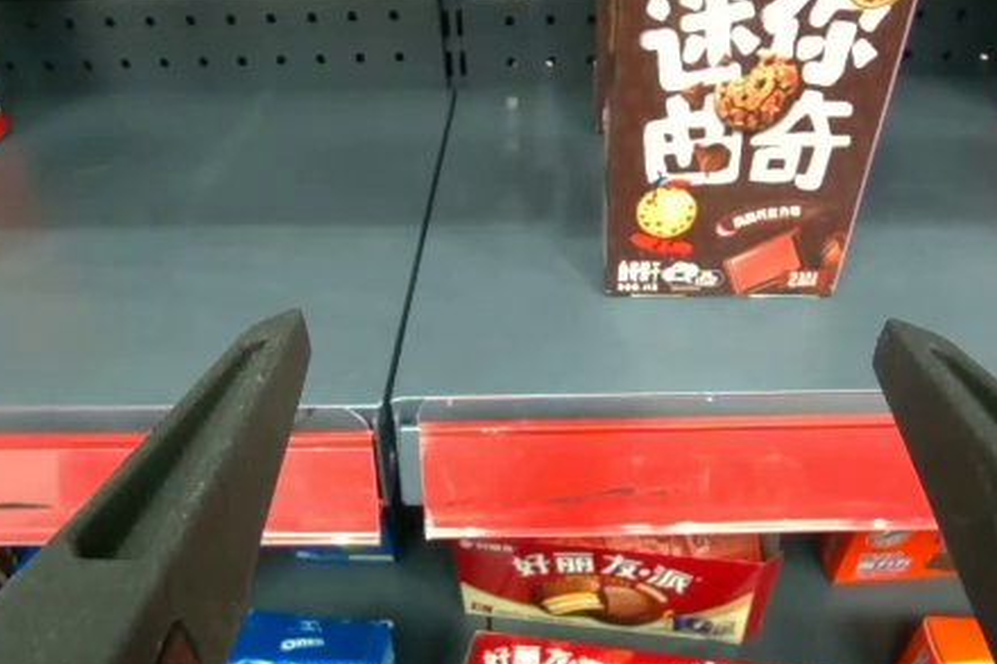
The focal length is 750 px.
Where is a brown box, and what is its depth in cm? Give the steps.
Position in the image: (753, 121)
Edges: (608, 123), (880, 123)
Span in the image = 880 - 608 = 272 px
Physical span: about 9.1 cm
Distance from the camera = focal length * physical span / span in the image = 750 * 9.1 / 272 = 25.1 cm
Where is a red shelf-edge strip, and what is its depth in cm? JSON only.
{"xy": [733, 463], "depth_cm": 25.1}
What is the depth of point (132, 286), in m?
0.310
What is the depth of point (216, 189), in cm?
37.4
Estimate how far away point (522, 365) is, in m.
0.264
